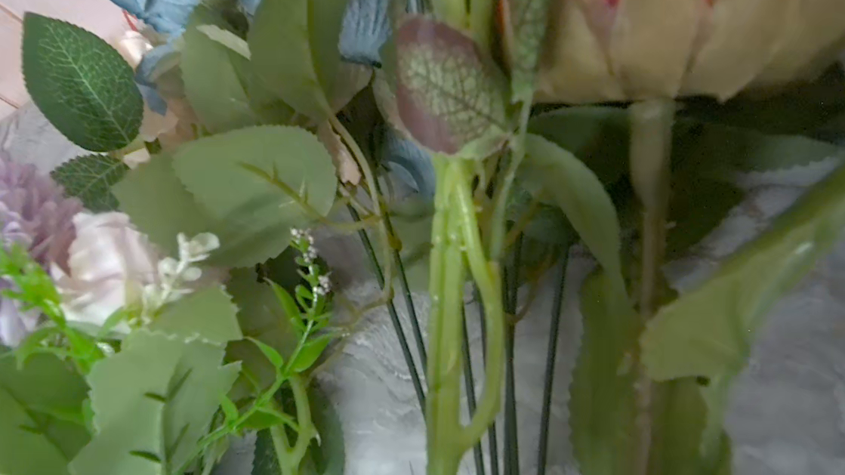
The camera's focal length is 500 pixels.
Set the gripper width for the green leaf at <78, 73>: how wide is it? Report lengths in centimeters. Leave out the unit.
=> 3.4
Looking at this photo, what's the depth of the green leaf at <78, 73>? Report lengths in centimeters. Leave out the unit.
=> 18.9
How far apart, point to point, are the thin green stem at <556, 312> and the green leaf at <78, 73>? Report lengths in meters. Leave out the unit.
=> 0.188
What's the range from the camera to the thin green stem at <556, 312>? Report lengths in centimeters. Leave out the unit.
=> 15.3
